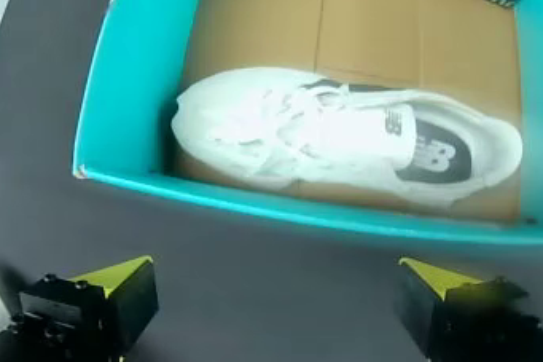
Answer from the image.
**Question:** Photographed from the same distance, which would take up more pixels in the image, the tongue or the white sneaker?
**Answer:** the white sneaker

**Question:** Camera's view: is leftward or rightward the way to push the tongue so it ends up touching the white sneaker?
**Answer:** leftward

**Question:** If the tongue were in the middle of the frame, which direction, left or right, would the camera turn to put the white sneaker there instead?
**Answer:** left

